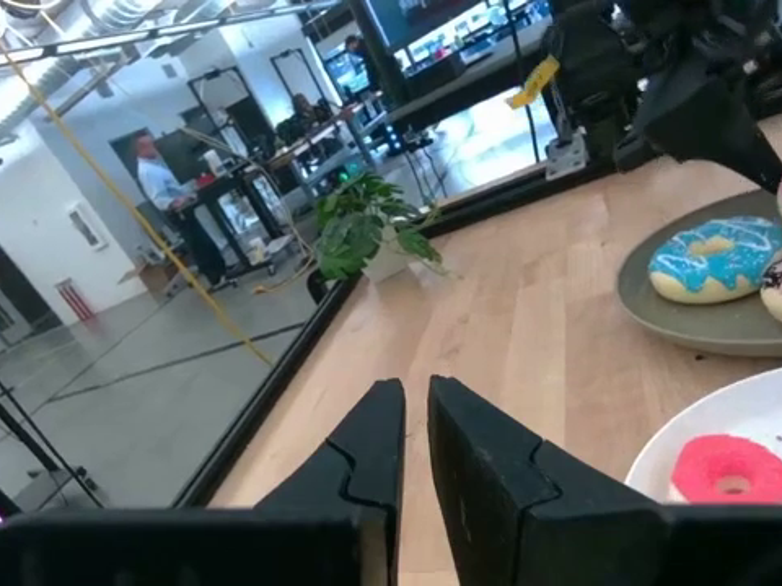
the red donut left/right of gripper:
right
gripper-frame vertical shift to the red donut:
down 92 millimetres
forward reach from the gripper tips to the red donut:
92 millimetres
